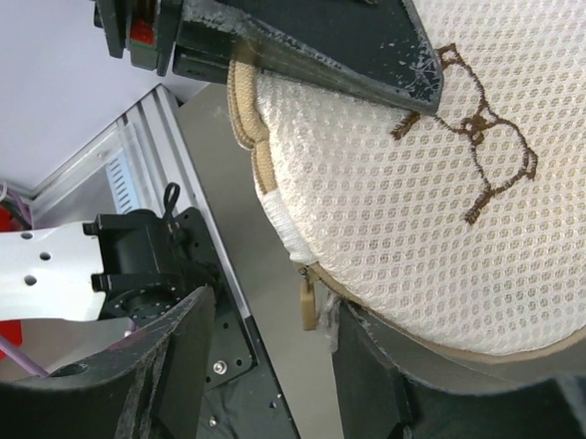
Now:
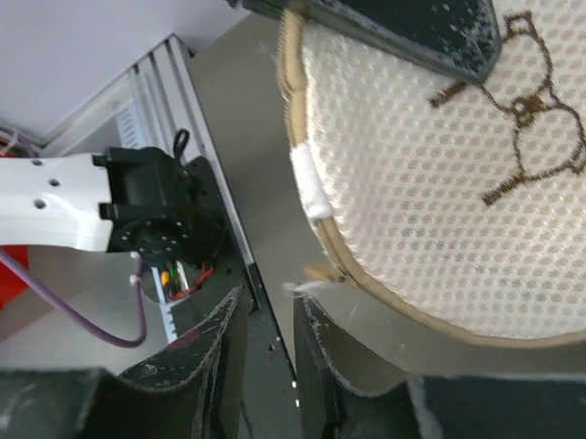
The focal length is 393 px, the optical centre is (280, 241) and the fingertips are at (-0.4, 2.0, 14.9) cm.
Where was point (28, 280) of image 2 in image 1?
[8, 351]
